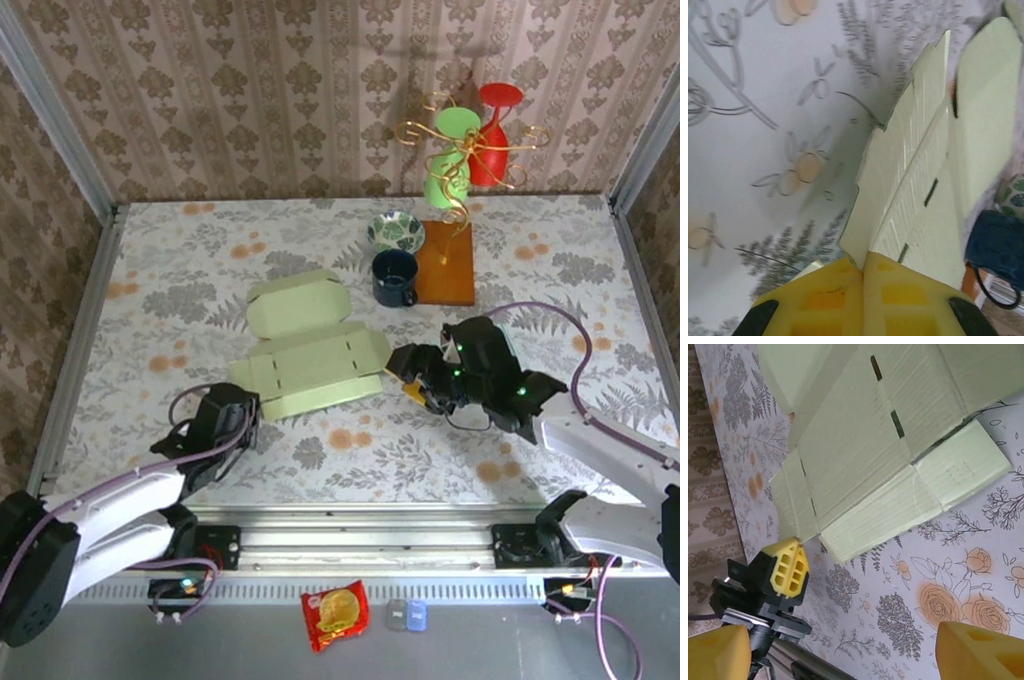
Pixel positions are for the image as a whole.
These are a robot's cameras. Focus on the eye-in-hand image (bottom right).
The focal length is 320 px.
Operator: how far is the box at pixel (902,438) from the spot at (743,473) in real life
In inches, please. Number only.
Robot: 16.5
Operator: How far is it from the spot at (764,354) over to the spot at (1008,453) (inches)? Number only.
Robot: 11.5
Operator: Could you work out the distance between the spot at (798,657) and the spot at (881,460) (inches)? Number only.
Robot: 16.1
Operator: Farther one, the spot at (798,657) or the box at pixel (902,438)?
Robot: spot at (798,657)
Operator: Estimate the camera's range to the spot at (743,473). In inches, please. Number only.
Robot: 21.7
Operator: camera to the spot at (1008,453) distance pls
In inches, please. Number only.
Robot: 7.1
